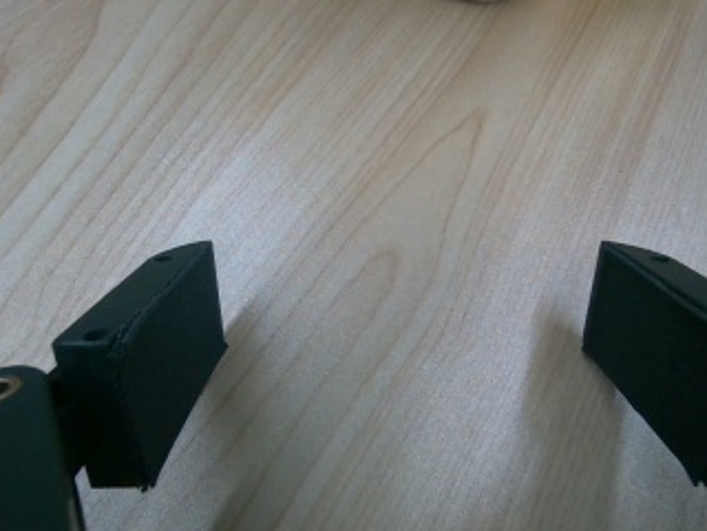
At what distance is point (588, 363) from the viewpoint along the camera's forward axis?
9.8cm

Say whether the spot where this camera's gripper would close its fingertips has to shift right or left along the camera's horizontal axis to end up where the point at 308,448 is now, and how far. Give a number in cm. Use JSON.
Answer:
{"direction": "left", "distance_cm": 2.2}

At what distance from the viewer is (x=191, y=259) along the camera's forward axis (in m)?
0.08

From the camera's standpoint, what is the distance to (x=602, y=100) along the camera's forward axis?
0.13m

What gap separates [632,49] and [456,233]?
0.09 metres

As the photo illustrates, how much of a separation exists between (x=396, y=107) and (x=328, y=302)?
5.9 centimetres

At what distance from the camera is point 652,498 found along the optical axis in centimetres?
8.6

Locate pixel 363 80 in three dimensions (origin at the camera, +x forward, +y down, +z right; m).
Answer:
(0.135, -0.052, 0.003)

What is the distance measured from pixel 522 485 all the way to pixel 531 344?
28 millimetres

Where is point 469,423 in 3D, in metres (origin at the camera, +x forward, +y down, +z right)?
(0.093, 0.031, 0.023)

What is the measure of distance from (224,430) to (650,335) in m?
0.08

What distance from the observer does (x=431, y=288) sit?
0.11 m

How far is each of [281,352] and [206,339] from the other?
1.9cm

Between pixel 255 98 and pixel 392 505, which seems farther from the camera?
pixel 255 98

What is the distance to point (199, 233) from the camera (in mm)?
114

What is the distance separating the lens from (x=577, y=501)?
0.283 ft

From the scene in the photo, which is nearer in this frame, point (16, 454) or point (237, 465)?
point (16, 454)

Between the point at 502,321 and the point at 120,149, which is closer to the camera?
the point at 502,321

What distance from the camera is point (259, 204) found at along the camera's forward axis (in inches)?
4.62

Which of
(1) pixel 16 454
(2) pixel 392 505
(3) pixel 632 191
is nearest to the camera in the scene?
(1) pixel 16 454

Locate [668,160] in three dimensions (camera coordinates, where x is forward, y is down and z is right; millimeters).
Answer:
(121, -27, 82)

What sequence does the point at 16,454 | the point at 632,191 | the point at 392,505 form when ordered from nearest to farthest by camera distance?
the point at 16,454 < the point at 392,505 < the point at 632,191

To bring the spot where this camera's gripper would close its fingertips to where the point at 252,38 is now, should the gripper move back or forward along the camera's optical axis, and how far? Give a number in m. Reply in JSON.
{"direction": "forward", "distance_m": 0.032}

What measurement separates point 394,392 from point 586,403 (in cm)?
3.9

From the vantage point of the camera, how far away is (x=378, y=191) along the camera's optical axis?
119mm

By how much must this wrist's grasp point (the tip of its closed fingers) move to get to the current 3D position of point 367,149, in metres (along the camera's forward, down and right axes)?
(0.013, -0.032, -0.009)

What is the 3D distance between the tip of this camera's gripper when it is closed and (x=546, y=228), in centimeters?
3.5
